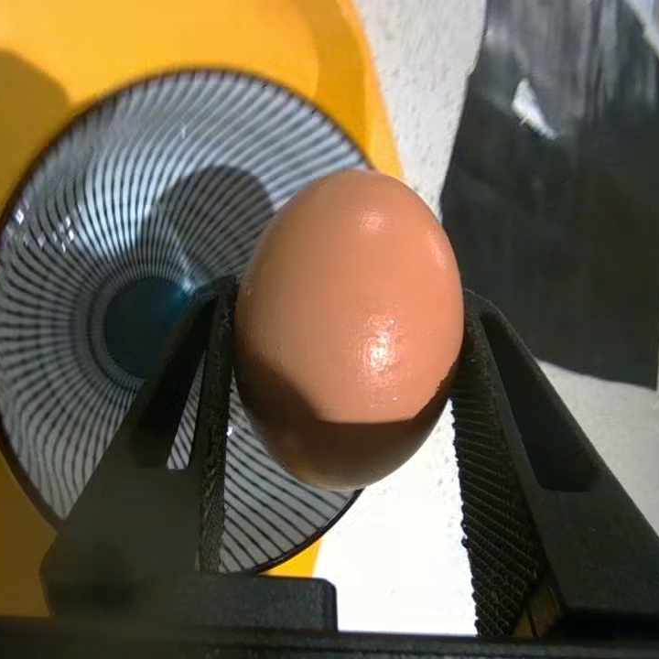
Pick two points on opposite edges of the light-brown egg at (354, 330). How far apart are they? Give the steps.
Actual size ≈ 4.2 cm
Endpoints: (235, 330), (462, 330)
Apparent size = 462 - 235 = 227 px
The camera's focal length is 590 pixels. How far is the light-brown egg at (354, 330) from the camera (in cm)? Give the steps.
Depth = focal length * actual size / apparent size = 590 * 4.2 / 227 = 10.9 cm
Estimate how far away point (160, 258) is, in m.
0.173
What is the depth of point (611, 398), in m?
0.407
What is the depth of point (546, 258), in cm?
34.6
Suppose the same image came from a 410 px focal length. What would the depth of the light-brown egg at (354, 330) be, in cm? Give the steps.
Depth = focal length * actual size / apparent size = 410 * 4.2 / 227 = 7.6 cm
